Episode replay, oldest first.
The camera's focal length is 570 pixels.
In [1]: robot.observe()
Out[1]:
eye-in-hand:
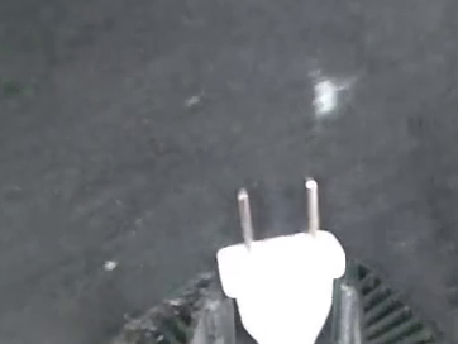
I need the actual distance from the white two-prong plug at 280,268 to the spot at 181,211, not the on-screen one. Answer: about 0.9 in
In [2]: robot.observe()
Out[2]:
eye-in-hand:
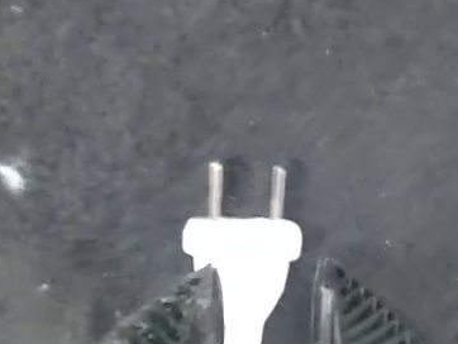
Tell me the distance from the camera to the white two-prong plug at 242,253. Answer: about 4.5 in
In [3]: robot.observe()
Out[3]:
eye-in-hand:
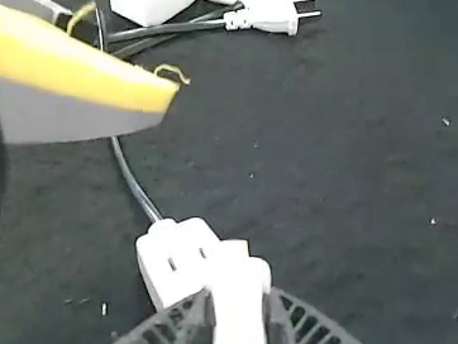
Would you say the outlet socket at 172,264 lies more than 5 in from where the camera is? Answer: yep
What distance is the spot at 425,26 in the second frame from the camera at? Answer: about 4.7 in
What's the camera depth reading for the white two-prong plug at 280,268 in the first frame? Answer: about 4.3 in
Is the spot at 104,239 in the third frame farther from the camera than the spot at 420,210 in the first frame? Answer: yep
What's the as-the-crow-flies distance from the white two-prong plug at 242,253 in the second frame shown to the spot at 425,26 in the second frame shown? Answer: about 2.4 in
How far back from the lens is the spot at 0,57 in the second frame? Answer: about 4.6 in
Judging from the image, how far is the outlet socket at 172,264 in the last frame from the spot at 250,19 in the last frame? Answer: about 6.3 in
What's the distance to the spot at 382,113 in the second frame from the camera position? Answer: about 4.8 in
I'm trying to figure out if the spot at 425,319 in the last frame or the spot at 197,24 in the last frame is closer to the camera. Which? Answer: the spot at 425,319 in the last frame
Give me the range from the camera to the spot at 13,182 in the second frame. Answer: about 4.8 in
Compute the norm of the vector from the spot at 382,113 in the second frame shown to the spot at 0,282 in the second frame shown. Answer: about 3.5 in
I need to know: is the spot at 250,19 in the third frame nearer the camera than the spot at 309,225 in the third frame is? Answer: nope
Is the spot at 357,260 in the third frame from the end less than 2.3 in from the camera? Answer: nope
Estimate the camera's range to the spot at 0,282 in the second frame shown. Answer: about 5.0 in
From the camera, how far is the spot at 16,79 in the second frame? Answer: about 4.6 in
